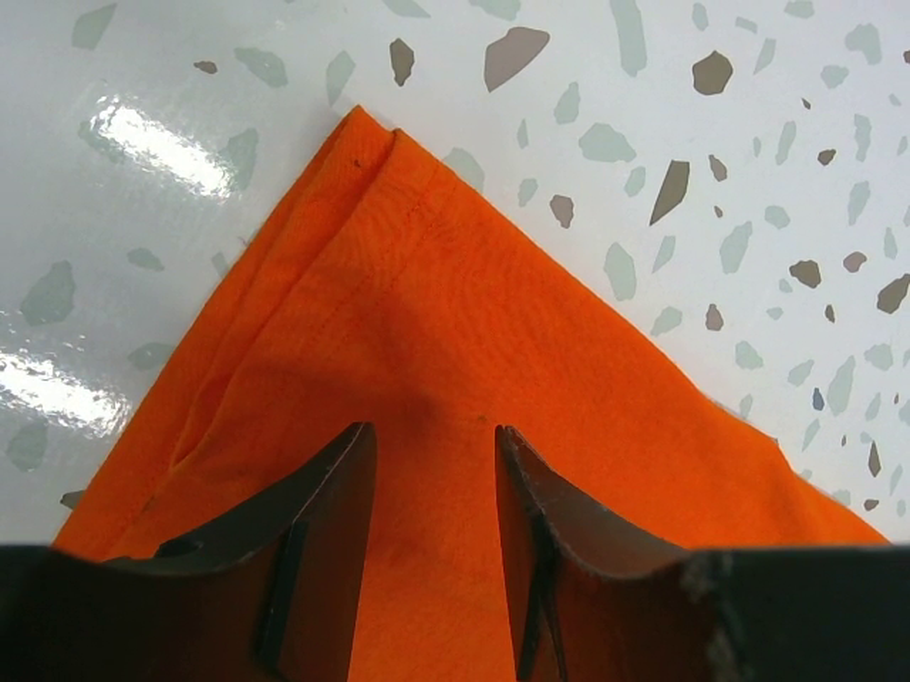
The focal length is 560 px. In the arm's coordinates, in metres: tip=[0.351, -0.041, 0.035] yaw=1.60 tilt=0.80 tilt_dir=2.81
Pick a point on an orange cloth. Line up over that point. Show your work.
Orange cloth: at (387, 301)
Going straight down, the gripper lands at: (410, 417)
Offset right in the picture ~ -0.008 m
Offset up in the picture ~ 0.035 m
Picture right, in the arm's axes = (cos(yaw), sin(yaw)) = (cos(1.60), sin(1.60)) = (-0.029, 1.000)
Picture up, in the arm's axes = (-sin(yaw), cos(yaw)) = (-1.000, -0.029)
Move = offset right * picture right + offset up * picture up = -0.008 * (-0.029, 1.000) + 0.035 * (-1.000, -0.029) = (-0.035, -0.009) m
Goal = tip + move = (0.351, -0.041) + (-0.035, -0.009) = (0.316, -0.050) m
Length of the move = sqrt((-0.035)**2 + (-0.009)**2) = 0.036 m
Lined up to begin with (within 0.02 m)? 0.036 >= 0.02, so no
